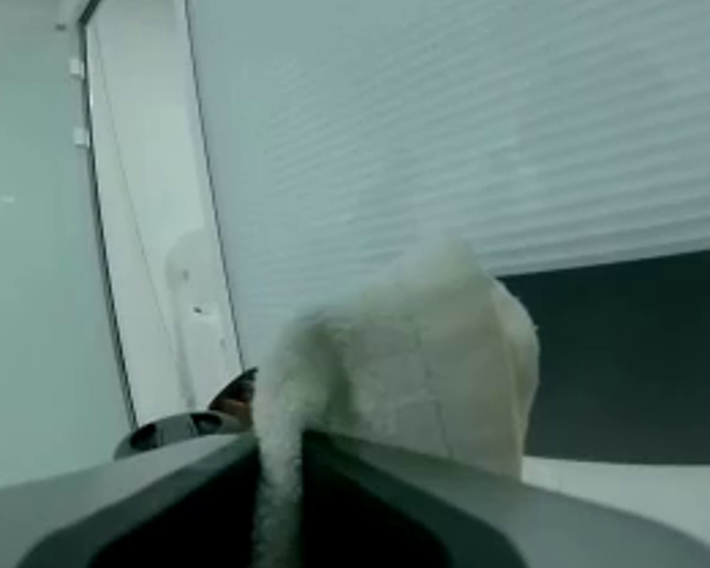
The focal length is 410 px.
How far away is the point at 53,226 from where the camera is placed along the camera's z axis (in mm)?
1307

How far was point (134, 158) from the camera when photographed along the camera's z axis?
136.6 centimetres

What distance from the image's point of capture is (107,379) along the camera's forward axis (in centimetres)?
143.1

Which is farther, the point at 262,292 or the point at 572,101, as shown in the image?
the point at 262,292

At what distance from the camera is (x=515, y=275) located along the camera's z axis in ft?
1.632

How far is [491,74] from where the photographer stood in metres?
0.503

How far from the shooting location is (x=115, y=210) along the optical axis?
141.9 cm

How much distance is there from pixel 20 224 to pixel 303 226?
1261 mm

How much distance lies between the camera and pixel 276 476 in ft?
0.328

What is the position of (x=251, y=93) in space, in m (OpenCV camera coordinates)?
(-0.200, -0.384, 0.751)

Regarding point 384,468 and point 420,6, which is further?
point 420,6

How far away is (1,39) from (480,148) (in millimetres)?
1904

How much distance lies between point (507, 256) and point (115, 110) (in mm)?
1576

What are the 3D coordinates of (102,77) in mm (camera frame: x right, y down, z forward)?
(-1034, -856, 1362)

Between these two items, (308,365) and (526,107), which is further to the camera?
(526,107)

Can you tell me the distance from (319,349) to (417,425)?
35mm

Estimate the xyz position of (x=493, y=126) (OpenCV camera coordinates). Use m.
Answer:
(0.188, -0.203, 0.518)

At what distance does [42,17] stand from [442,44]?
1831mm

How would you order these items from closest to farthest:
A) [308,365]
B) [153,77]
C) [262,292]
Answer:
[308,365] → [262,292] → [153,77]

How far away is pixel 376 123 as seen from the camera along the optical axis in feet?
2.012

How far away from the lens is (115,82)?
1349mm

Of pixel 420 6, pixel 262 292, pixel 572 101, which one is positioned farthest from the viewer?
pixel 262 292

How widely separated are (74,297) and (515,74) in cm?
159.3
